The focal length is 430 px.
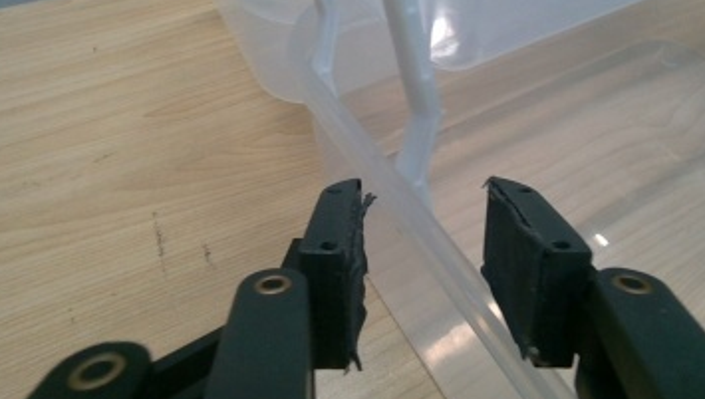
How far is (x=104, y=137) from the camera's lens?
0.899 ft

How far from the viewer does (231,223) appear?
9.21 inches

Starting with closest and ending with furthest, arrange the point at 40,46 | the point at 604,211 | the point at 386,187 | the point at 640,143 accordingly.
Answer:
1. the point at 386,187
2. the point at 604,211
3. the point at 640,143
4. the point at 40,46

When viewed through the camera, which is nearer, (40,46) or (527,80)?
(527,80)

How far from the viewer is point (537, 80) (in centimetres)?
29.4

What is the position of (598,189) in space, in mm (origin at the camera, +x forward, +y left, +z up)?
(237, -141, 6)

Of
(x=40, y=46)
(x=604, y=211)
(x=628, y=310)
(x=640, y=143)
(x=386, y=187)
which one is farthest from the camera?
(x=40, y=46)

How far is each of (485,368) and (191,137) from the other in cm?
21.1

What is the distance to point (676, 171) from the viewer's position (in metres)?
0.242

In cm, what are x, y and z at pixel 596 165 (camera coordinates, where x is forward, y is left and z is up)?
(24.7, -14.6, 2.0)

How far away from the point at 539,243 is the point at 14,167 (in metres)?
0.297

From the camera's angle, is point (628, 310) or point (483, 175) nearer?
point (628, 310)

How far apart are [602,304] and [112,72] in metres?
0.340

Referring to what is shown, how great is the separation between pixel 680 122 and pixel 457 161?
0.509ft

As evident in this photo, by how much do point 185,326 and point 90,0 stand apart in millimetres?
313

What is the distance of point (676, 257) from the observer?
0.210 metres

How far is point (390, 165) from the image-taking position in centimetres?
12.3

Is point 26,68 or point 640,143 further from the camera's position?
point 26,68

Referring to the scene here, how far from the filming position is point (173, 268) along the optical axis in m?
0.220

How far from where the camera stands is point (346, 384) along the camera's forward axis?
18.4cm

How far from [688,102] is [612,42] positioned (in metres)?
0.075

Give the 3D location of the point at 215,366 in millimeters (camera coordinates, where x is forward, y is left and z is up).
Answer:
(57, 17, -21)

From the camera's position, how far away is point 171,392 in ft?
0.218
